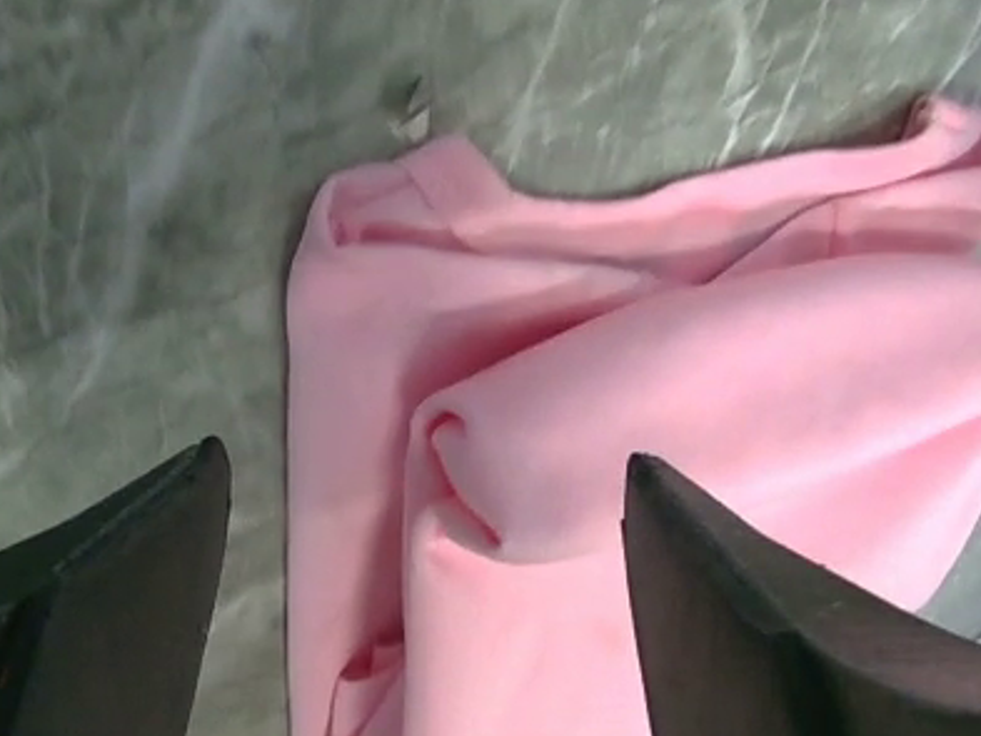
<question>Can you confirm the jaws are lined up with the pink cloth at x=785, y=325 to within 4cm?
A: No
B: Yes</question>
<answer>A</answer>
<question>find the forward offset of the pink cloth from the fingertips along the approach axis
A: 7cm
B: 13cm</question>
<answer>A</answer>
